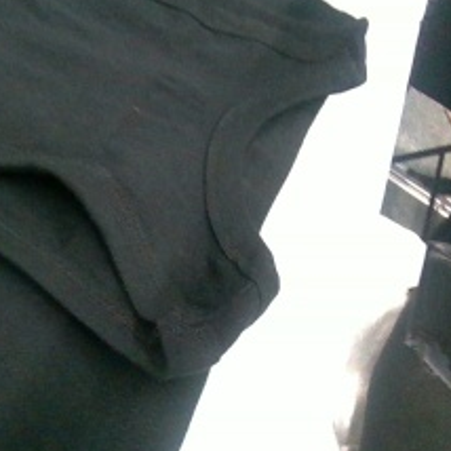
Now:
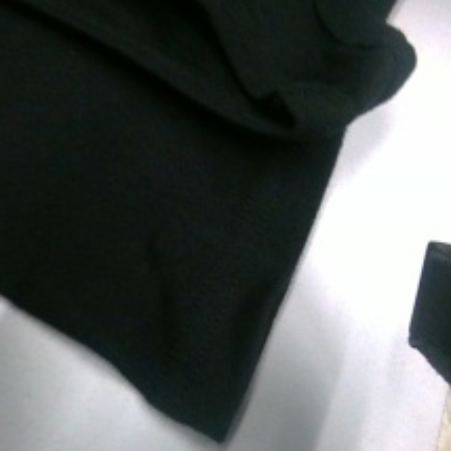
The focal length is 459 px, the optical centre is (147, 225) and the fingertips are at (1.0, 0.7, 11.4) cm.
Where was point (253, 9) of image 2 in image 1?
[146, 217]
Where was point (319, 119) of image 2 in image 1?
[187, 366]
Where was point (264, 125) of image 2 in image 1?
[142, 358]
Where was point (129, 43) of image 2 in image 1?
[30, 248]
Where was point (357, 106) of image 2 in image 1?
[222, 347]
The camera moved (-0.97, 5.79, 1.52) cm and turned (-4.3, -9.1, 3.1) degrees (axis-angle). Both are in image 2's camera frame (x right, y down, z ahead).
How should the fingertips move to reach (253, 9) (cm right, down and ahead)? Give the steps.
Same point in image 1: (146, 217)
Lens distortion: small
Corrected for the turn = (146, 217) rotated by (4.3, 9.1, -3.1) degrees = (218, 180)
Disparity in y = 180 − 9 = 171 px
Pixels from centre = 180 − 225 = -45 px
Depth = (focal length × move down − pixels from centre × move ahead) ÷ disparity = (459 × 5.79 − (-45) × 1.52) ÷ 171 = (2657.61 − (-68.4)) ÷ 171 = 2726.01 ÷ 171 = 15.9 cm
Right of the camera = (x − centre x) × depth ÷ focal length = (253 − 147) × 15.9 ÷ 459 = 3.7 cm
Down from the camera = (y − centre y) × depth ÷ focal length = (9 − 225) × 15.9 ÷ 459 = -7.5 cm
From the fingertips = (right, down, depth) − fingertips = (3.7, -7.5, 15.9) − (1.0, 0.7, 11.4) = (2.7, -8.2, 4.5) cm
Is that point where the fingertips would close? no
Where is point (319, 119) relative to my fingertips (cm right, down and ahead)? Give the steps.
Same point in image 1: (187, 366)
Lens distortion: small
Corrected for the turn = (187, 366) rotated by (4.3, 9.1, -3.1) degrees = (267, 328)
Disparity in y = 328 − 119 = 209 px
Pixels from centre = 328 − 225 = 103 px
Depth = (focal length × move down − pixels from centre × move ahead) ÷ disparity = (459 × 5.79 − 103 × 1.52) ÷ 209 = (2657.61 − 156.56) ÷ 209 = 2501.05 ÷ 209 = 12.0 cm
Right of the camera = (x − centre x) × depth ÷ focal length = (319 − 147) × 12.0 ÷ 459 = 4.5 cm
Down from the camera = (y − centre y) × depth ÷ focal length = (119 − 225) × 12.0 ÷ 459 = -2.8 cm
From the fingertips = (right, down, depth) − fingertips = (4.5, -2.8, 12.0) − (1.0, 0.7, 11.4) = (3.5, -3.5, 0.6) cm
Is that point where the fingertips would close? no
